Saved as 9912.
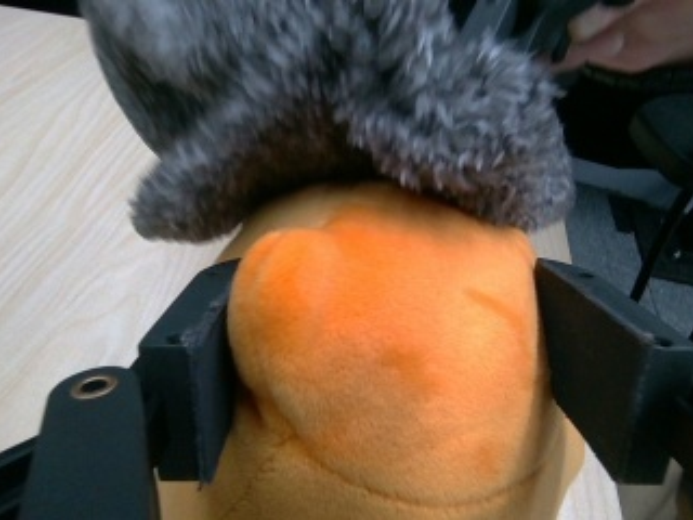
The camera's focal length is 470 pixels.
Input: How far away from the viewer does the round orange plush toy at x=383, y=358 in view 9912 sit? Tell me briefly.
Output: It's about 7 cm away.
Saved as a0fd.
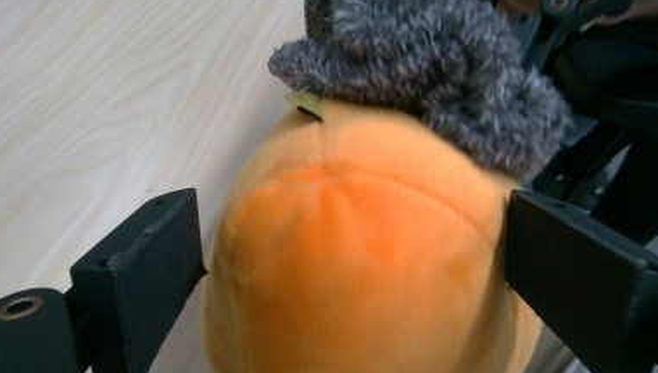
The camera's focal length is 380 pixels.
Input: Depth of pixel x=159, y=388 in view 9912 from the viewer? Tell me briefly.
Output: Looks like 7 cm.
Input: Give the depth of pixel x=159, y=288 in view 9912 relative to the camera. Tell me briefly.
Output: About 24 cm.
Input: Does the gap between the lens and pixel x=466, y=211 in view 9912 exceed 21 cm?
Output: no
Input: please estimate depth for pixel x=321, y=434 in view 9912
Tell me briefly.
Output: 7 cm or so.
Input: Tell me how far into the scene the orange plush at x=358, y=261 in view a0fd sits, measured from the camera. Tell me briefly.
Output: Depth: 7 cm.
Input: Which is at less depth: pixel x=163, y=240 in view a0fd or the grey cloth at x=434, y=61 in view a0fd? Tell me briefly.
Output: Pretty sure it's pixel x=163, y=240 in view a0fd.
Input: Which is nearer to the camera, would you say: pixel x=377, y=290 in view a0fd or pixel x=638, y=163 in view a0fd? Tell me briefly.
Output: That would be pixel x=377, y=290 in view a0fd.
